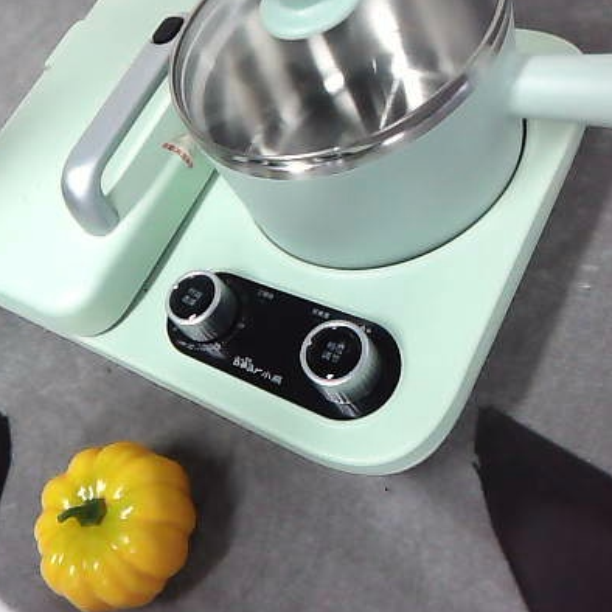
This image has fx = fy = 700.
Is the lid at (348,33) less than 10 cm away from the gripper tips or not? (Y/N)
N
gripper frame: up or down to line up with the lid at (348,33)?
up
